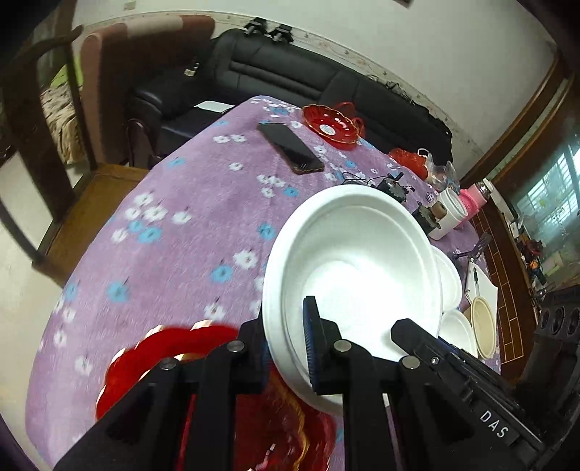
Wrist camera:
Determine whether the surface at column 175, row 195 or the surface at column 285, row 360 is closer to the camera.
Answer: surface at column 285, row 360
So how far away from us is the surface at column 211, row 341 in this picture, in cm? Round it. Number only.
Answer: 16
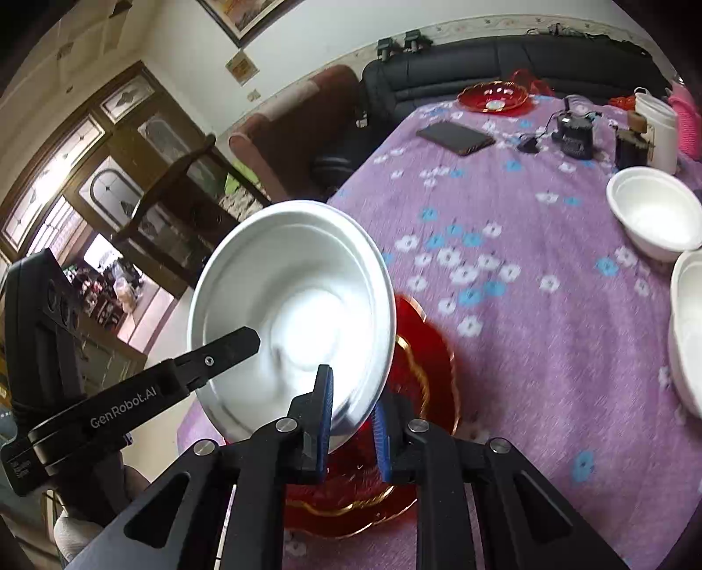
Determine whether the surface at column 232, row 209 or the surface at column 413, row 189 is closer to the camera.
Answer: surface at column 413, row 189
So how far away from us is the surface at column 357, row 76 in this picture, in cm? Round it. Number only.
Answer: 135
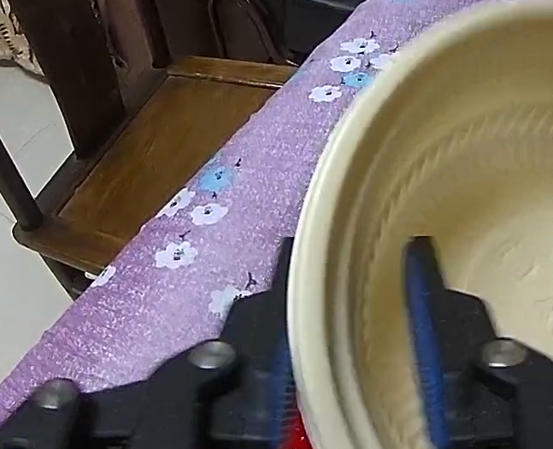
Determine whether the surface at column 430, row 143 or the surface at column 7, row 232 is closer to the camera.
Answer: surface at column 430, row 143
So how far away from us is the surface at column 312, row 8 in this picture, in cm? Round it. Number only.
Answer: 115
